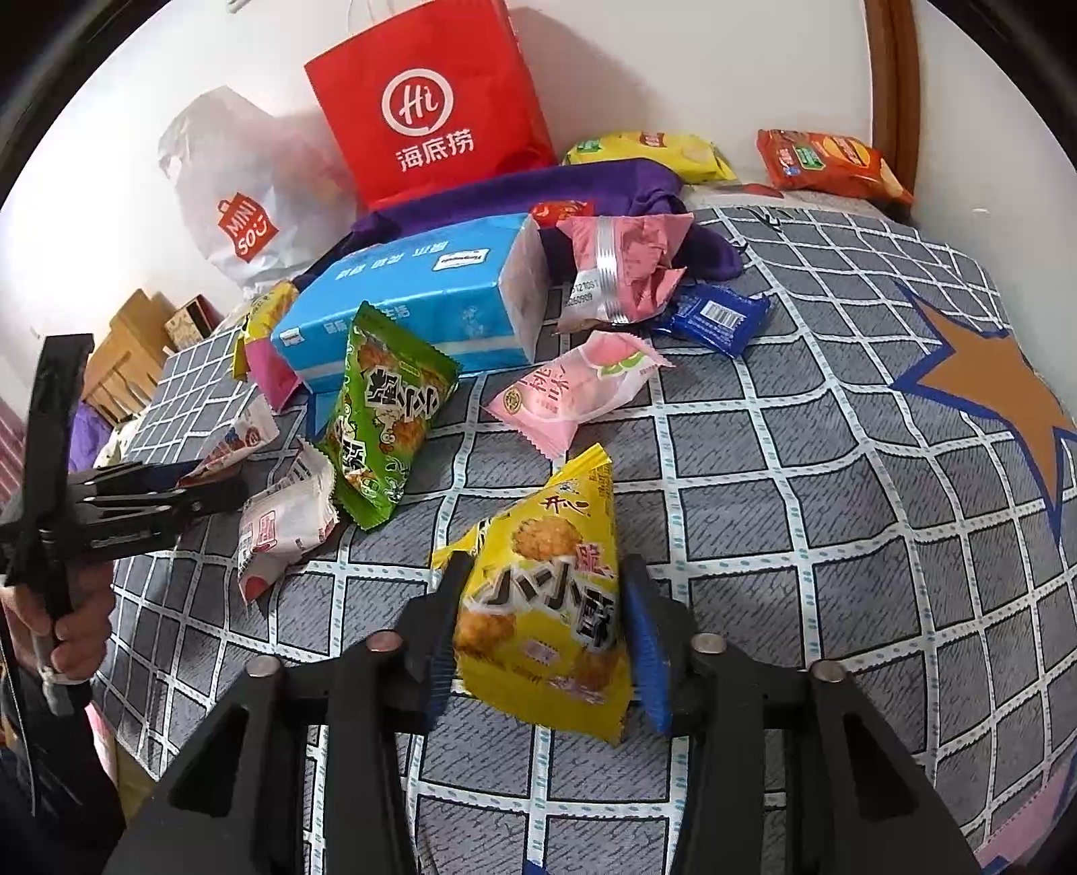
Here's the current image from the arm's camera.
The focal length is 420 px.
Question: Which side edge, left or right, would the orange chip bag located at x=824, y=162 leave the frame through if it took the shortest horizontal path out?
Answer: Right

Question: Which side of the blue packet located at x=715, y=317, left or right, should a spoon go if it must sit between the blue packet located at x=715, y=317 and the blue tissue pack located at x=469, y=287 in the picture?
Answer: Left

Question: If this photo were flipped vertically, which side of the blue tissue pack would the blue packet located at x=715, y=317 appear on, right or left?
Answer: Right

